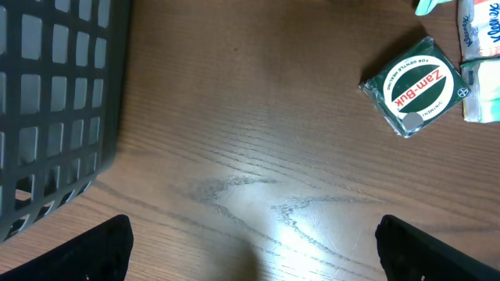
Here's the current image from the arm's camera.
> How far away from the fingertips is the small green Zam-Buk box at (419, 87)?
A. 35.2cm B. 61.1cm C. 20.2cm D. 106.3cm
C. 20.2cm
